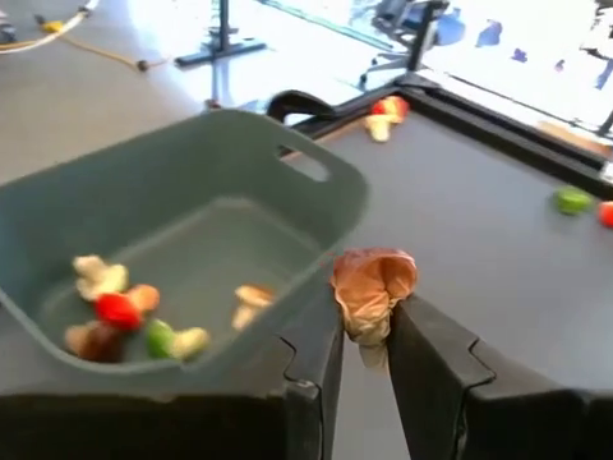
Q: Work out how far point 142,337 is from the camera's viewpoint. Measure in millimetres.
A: 251 mm.
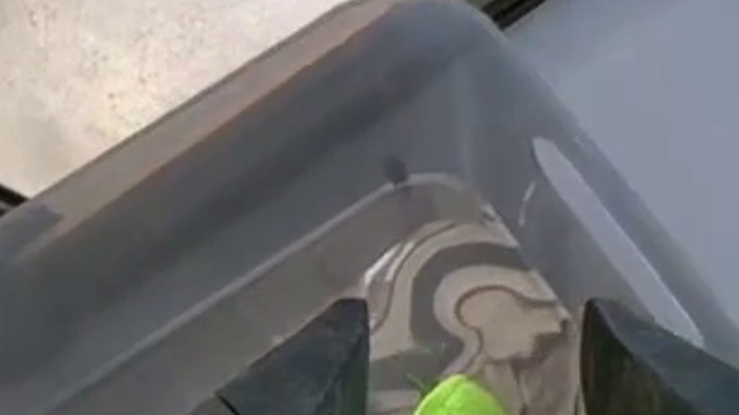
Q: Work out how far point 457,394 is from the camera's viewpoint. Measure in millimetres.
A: 186 mm.
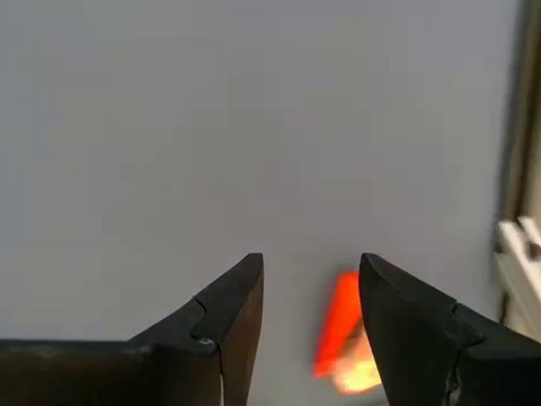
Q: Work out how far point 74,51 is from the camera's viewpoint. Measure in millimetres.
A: 124 mm.
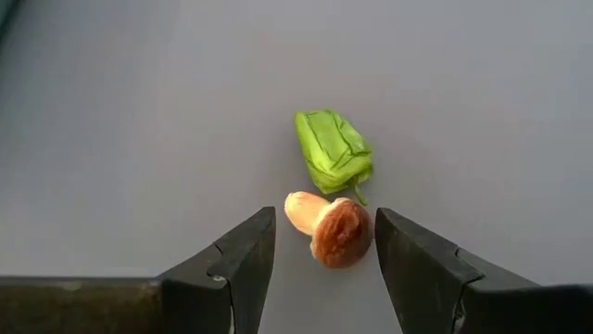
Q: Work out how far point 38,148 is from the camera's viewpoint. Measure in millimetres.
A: 159 mm.
